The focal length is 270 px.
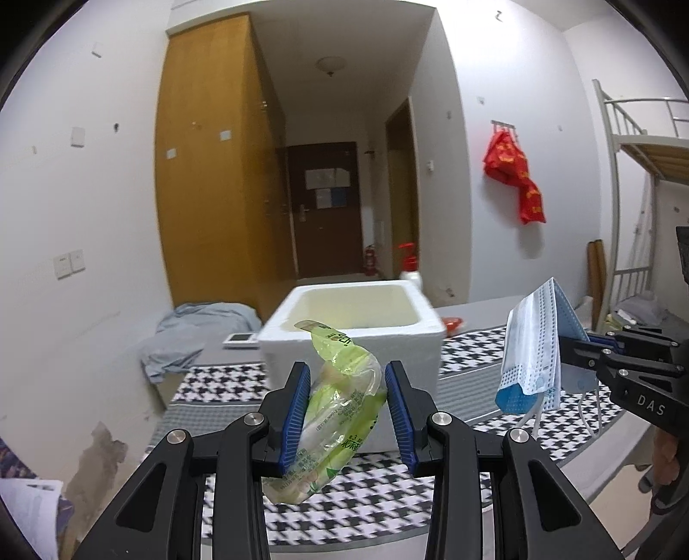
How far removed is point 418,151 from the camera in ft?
6.185

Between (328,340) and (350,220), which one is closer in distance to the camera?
(328,340)

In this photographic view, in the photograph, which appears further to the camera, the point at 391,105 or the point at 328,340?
the point at 391,105

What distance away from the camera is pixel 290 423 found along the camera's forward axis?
0.080m

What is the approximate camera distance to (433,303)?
2096mm

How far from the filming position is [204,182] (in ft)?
4.030

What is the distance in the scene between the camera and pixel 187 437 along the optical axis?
0.212ft

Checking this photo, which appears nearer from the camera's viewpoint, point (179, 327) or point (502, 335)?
point (502, 335)

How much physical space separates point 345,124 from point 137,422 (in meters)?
4.188

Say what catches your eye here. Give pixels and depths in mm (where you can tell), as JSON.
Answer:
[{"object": "white foam box", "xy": [350, 332]}, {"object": "green packet", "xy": [340, 405], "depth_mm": 100}]

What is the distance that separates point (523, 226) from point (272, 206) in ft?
6.626

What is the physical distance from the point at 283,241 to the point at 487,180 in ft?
7.215

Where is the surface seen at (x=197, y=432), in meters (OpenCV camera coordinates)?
(-0.217, 0.192, 0.307)

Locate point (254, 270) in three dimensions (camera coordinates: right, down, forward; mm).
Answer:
(-535, -172, 1469)

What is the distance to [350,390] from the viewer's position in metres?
0.102

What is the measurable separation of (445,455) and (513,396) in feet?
0.229

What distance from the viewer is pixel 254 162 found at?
151.2 centimetres

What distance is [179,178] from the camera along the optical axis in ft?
3.907
